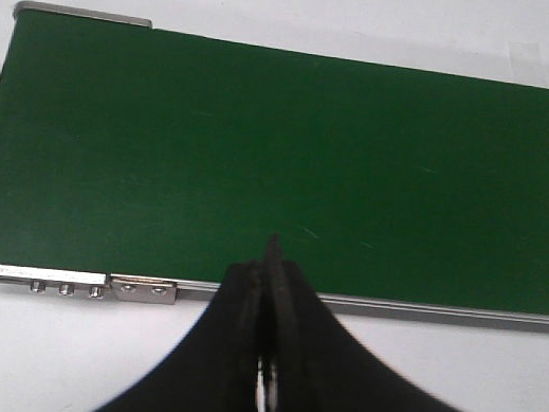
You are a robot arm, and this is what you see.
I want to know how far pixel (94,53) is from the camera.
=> 298 mm
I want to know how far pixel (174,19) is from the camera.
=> 392 mm
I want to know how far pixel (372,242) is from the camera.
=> 294 mm
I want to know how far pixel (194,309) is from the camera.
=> 334 mm
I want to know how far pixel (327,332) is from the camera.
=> 85 mm
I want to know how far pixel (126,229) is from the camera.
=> 272 mm
